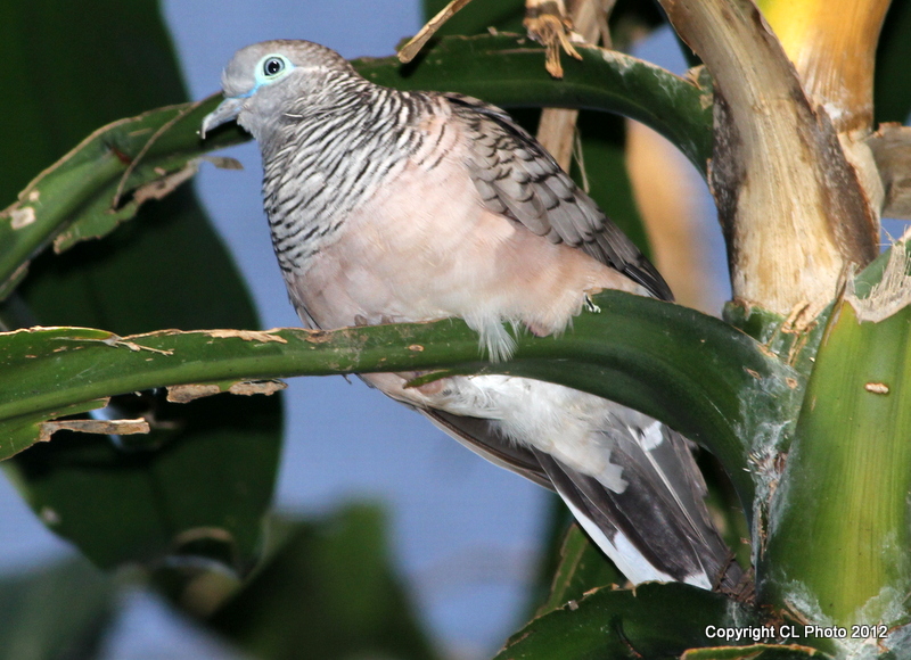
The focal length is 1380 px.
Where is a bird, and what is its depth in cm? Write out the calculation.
Position in the image: (469, 263)
Edges: (260, 44), (729, 586)
Size in pixels = sqrt((729 - 260)^2 + (586 - 44)^2) = 717 px
Real size: about 19.5 cm
Distance from the camera = focal length * real size / size in pixels = 1380 * 19.5 / 717 = 37.5 cm
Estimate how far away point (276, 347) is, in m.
0.276
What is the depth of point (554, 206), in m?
0.374
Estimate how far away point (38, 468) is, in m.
0.404
